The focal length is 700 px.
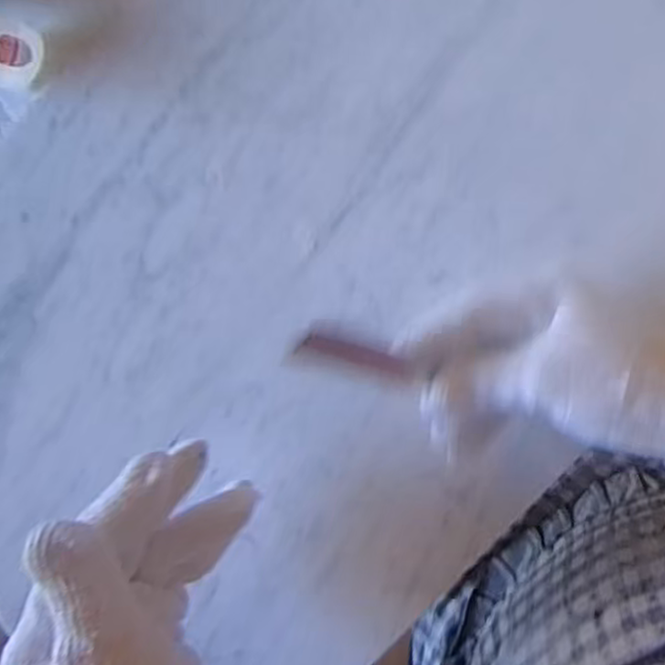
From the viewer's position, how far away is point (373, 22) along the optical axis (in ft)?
1.362

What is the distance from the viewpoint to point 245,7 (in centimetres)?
44.4

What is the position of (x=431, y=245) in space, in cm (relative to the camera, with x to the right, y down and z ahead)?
(6.0, -5.3, 41.0)

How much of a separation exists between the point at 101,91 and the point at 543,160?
294 mm

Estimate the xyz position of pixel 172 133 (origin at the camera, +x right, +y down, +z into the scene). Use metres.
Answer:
(-0.096, -0.132, 0.469)

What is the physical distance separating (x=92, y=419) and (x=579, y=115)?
0.349 metres

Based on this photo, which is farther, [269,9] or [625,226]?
[269,9]

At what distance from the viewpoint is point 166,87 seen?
0.469 m

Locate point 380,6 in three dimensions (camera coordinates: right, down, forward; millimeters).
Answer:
(29, -204, 412)

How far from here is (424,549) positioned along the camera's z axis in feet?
1.391

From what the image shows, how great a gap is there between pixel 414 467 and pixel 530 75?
0.777 feet

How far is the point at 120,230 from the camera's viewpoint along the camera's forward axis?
484 millimetres

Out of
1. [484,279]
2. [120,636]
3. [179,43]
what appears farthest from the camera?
[179,43]

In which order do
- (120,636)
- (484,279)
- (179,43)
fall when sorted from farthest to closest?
1. (179,43)
2. (484,279)
3. (120,636)

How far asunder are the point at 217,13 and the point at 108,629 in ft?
1.104

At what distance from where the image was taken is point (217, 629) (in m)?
0.474

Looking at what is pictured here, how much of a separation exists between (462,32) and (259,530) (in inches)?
12.47

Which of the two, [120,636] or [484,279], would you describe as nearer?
[120,636]

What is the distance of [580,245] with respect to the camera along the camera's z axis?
380mm

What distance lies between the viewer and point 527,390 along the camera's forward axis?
0.319 metres

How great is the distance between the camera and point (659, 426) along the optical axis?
0.983 ft

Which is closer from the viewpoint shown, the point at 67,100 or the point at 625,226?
the point at 625,226

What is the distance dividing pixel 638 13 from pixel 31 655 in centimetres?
42.3
